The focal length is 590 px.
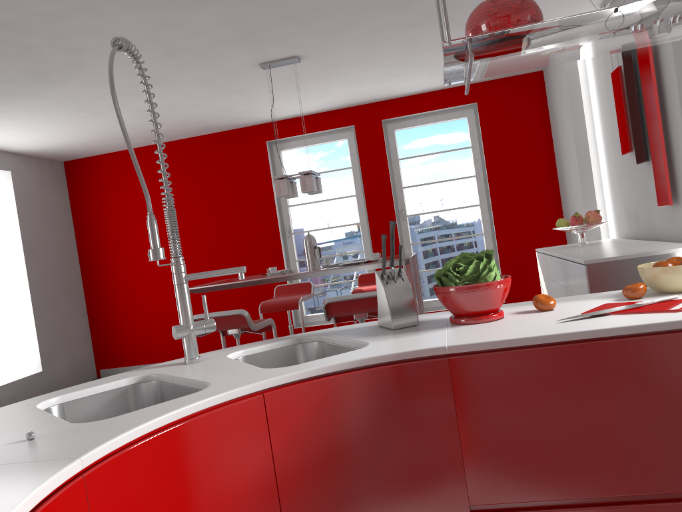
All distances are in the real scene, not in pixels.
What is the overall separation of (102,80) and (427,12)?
238 centimetres

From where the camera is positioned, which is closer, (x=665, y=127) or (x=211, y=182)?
(x=665, y=127)

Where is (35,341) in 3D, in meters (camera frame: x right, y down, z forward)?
(-3.19, 0.89, 6.16)

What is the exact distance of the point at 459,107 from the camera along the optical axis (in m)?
6.22

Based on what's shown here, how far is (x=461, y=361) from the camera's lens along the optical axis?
4.69 ft

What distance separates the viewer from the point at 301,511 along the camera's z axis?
1.37 metres

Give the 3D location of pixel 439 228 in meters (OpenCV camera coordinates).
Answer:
(1.06, -0.30, 6.37)

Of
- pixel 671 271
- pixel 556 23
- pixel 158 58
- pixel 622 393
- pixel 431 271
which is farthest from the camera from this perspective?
pixel 431 271

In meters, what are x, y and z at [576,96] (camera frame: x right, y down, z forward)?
(2.02, -1.37, 5.06)

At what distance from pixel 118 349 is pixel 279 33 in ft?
15.0

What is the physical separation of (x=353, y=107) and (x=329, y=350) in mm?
4890

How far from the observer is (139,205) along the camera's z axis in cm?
685

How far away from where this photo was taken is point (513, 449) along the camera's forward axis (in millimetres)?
1417

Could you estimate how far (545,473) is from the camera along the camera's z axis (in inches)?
55.3

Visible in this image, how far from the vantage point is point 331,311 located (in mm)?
3529

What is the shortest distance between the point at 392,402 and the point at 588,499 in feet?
1.69

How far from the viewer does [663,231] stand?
12.7ft

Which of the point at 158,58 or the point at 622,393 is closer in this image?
the point at 622,393

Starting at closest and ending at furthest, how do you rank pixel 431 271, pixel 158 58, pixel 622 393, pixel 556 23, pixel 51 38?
pixel 622 393, pixel 556 23, pixel 51 38, pixel 158 58, pixel 431 271

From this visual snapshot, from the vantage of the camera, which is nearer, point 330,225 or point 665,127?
point 665,127

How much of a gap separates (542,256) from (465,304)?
3205 millimetres

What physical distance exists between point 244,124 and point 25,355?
336 cm

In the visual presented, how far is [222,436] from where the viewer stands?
4.16 ft
